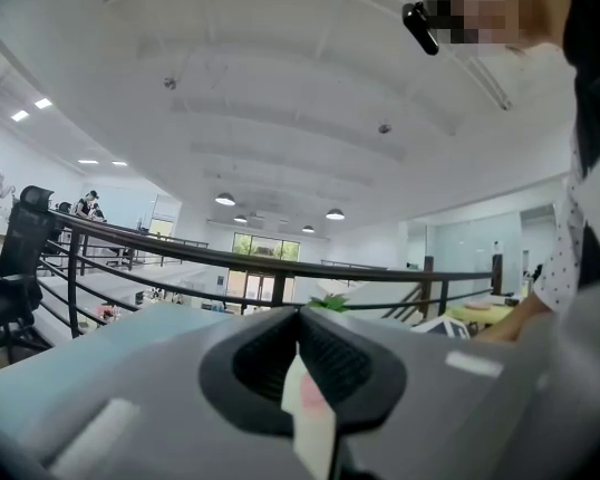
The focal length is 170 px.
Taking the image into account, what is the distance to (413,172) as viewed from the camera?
356.4 centimetres

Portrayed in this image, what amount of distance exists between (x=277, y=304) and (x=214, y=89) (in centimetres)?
369.9

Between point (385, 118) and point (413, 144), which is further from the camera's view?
point (413, 144)

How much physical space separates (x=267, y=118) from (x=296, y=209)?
13.274ft

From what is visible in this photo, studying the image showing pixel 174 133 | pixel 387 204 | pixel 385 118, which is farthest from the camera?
pixel 387 204

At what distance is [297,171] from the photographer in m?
4.891

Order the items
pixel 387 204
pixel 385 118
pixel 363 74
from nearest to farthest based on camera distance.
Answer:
pixel 363 74 < pixel 385 118 < pixel 387 204

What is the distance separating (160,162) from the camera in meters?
3.030

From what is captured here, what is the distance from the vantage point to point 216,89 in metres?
2.218

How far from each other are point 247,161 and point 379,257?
16.199 ft

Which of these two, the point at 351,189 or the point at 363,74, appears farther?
the point at 351,189

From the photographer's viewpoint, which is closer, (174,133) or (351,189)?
(174,133)

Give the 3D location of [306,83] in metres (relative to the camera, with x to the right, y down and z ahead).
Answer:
(0.119, -2.589, 2.111)

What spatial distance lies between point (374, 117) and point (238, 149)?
3570 mm

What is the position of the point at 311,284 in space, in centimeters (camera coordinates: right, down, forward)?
(58.9, 221.9, 835.6)

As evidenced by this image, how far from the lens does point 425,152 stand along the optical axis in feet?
10.272

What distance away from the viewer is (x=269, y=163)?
446.7 cm

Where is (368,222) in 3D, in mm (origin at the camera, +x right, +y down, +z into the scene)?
(2268, -549, 5318)

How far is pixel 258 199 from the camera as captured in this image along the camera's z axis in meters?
6.506

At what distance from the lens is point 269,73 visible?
1.936 metres

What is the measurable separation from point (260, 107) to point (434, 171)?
397.7cm

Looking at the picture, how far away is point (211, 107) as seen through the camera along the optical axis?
266.3 cm

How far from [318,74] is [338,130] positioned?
1421 millimetres
